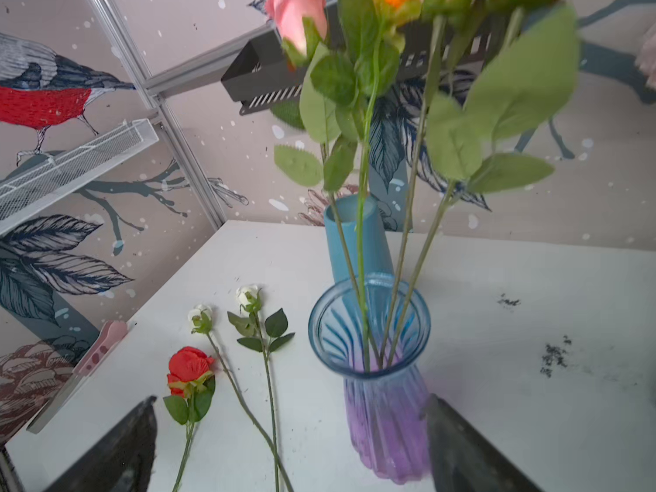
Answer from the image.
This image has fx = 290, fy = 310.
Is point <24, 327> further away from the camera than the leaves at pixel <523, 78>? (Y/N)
Y

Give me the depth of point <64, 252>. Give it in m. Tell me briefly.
I'd say 0.620 m.

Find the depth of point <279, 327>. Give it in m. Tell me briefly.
Looks like 0.553 m.

